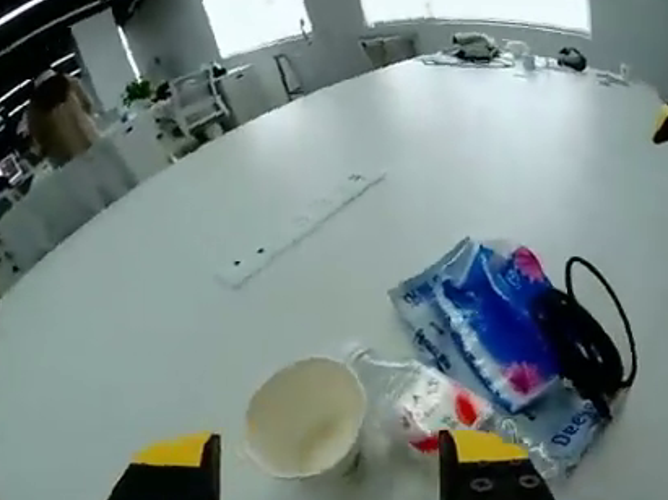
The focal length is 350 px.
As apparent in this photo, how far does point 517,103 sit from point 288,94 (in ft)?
9.118

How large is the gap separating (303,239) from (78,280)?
1.418 feet

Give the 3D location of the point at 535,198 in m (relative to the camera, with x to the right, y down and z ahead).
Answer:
(0.273, -0.075, 0.407)

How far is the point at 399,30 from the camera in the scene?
228.3 cm

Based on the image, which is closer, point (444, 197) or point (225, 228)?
point (444, 197)

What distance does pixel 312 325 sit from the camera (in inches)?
12.53

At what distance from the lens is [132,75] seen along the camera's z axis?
4.358 meters

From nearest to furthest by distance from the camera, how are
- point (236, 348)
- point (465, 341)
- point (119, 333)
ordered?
point (465, 341)
point (236, 348)
point (119, 333)

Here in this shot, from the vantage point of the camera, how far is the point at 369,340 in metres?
0.291

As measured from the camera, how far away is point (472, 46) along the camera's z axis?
4.278ft

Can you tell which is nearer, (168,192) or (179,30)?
(168,192)

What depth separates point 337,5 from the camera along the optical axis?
2452 millimetres

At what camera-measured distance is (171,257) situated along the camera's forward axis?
0.470m

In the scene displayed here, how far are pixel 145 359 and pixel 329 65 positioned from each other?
4.776 ft

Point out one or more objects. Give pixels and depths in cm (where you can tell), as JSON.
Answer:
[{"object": "coiled black cable", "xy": [592, 349]}, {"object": "table", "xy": [158, 336], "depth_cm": 34.6}, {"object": "upright cream paper cup", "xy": [307, 418], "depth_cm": 19.2}, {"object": "blue tissue pack", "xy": [483, 317], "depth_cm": 26.1}, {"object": "clear plastic bottle", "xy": [438, 405]}, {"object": "long white strip", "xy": [296, 228], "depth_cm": 45.4}]

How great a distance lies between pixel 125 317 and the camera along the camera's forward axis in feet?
1.264

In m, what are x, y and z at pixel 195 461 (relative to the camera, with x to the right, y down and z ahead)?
(-0.041, 0.061, 0.080)

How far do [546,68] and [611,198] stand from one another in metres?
1.120
